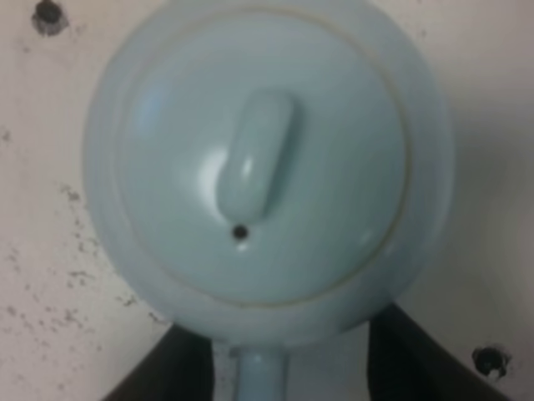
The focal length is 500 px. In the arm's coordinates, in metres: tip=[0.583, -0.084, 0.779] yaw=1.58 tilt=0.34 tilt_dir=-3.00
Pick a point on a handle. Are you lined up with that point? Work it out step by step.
Handle: at (247, 175)
Spot straight below the gripper: (285, 333)
Gap right in the picture ~ -0.006 m
Gap up in the picture ~ 0.038 m
Picture right, in the arm's axes = (cos(yaw), sin(yaw)) = (cos(1.58), sin(1.58)) = (-0.009, 1.000)
Picture up, in the arm's axes = (-sin(yaw), cos(yaw)) = (-1.000, -0.009)
Move = gap right * picture right + gap up * picture up = -0.006 * (-0.009, 1.000) + 0.038 * (-1.000, -0.009) = (-0.038, -0.006) m
New position = tip + move = (0.583, -0.084) + (-0.038, -0.006) = (0.545, -0.090) m
Distance to move = sqrt((-0.038)**2 + (-0.006)**2) = 0.038 m
Lined up (within 0.02 m)? 0.038 >= 0.02, so no
